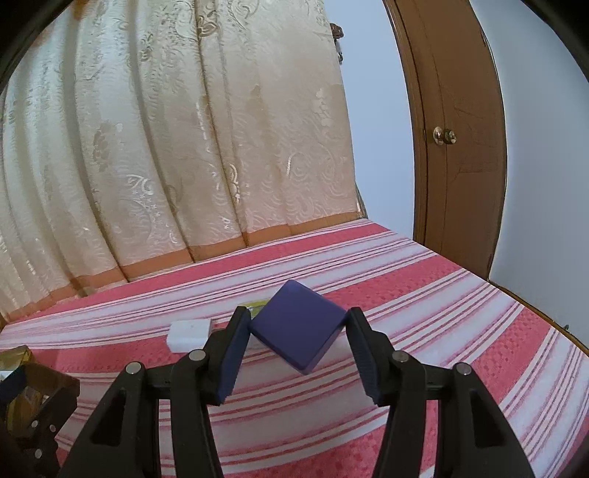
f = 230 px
Please tell me the depth of the surface at (450, 93) as seen from the camera. I need it in centimetres. Just the number.
49.2
How far off is the surface at (304, 221) from whoever took this picture in centimetres? Just the number.
44.7
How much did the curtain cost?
I can't tell the curtain's price from a photo.
Depth to the blue square block seen at (296, 325), please. I need it in centimetres. Just the number.
10.9
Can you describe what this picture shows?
A black gripper is at a dark purple-blue block above a striped surface, with a small white object nearby and a curtain and a brown door in the background.
distance the surface at (360, 363) and the blue square block seen at (296, 325)
I need it in centimetres. Just the number.
3.8
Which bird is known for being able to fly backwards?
The hummingbird
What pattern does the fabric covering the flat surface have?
It has stripes in pink, white and darker red.
